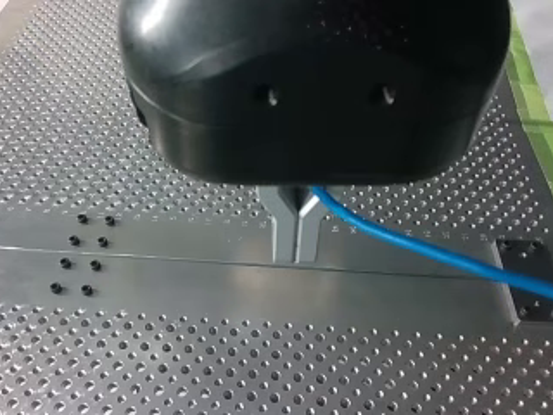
i need the depth for the spot at pixel (332, 350)
A rough figure will do.

0.48m.

The spot at pixel (415, 225) to the spot at pixel (332, 350), how far? A rough figure will do.

0.18m.

From where the camera sits, does the spot at pixel (144, 344) lie nearer than the spot at pixel (443, 218)? (yes/no)

Yes.

At what distance from the camera does the spot at pixel (415, 225) appear? A rough figure will do.

0.59m.

distance camera the spot at pixel (225, 222)
A rough figure will do.

0.58m.

What's the length of the vector from the spot at pixel (360, 255) to the spot at pixel (57, 343)? A rough figure will do.

0.31m.

